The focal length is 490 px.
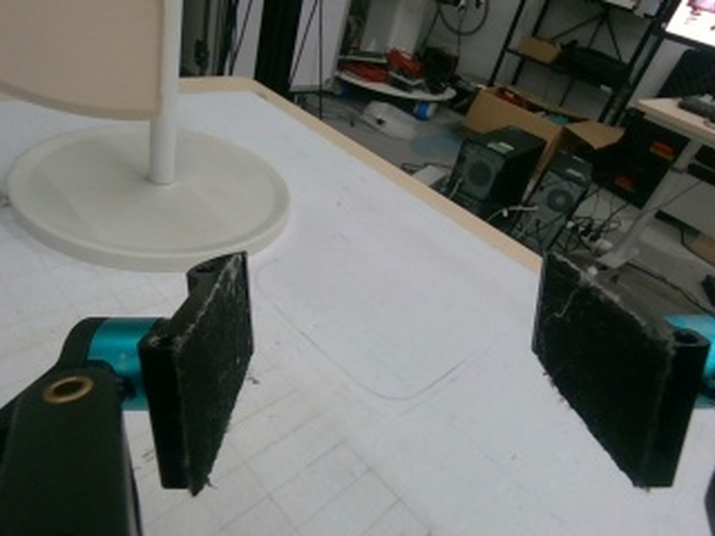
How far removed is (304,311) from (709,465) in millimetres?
265

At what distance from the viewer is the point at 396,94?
9.323 feet

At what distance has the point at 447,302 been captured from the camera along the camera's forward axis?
14.41 inches

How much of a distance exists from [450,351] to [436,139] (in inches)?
100.85

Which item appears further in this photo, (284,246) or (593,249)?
(593,249)

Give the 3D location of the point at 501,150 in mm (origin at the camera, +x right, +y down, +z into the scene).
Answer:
(485, -396, 1649)

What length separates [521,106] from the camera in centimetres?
277.7

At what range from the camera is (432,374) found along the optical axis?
0.990 ft

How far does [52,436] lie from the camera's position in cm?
5.3

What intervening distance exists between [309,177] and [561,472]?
0.332 meters

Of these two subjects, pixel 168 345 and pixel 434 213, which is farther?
pixel 434 213

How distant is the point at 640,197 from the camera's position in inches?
101.51

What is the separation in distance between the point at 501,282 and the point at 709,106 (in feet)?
4.747

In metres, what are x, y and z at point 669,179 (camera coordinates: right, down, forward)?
(1.077, -0.305, 1.698)

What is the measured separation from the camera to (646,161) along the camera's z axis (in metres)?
2.533

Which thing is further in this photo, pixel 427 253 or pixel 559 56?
pixel 559 56

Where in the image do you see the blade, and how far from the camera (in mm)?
(61,52), 233 mm

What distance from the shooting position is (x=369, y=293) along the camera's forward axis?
1.151 ft
